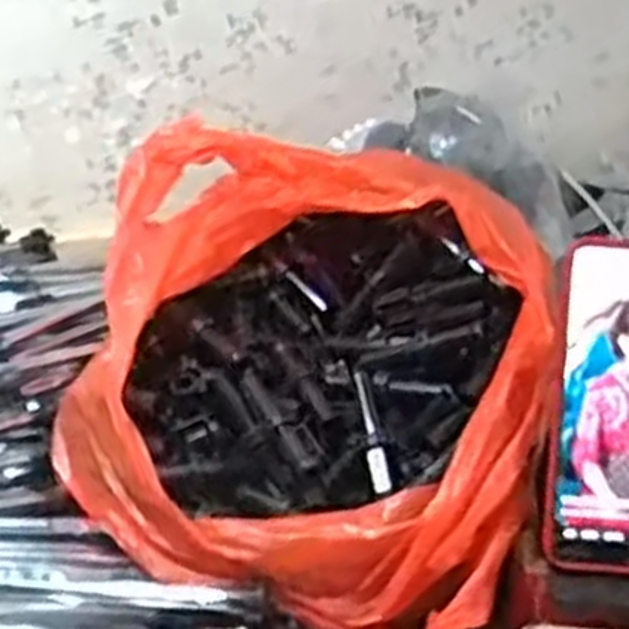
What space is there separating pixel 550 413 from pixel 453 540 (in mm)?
85

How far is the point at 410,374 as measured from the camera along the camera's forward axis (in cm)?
60.9

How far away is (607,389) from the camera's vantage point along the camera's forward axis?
55.8 cm

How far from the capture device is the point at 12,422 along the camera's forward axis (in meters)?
0.653

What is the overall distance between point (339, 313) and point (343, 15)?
0.265m

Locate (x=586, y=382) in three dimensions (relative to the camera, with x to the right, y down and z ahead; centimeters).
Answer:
(13.6, 3.4, 56.0)

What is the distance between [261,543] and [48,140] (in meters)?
0.412

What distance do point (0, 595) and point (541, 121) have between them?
1.876 ft

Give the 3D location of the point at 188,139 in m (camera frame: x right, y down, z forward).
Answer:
(-0.070, -0.098, 0.645)

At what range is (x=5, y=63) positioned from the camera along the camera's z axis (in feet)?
2.656

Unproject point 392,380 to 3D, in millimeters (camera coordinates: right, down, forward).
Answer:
(42, 36, 612)

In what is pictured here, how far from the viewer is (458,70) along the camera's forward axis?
880 millimetres

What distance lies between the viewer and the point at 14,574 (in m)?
0.600

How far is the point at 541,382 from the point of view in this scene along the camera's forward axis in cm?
58.6

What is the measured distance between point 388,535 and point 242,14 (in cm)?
42.7

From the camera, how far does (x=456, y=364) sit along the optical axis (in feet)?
1.991

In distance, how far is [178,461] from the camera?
1.922 feet

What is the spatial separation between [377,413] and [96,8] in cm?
37.3
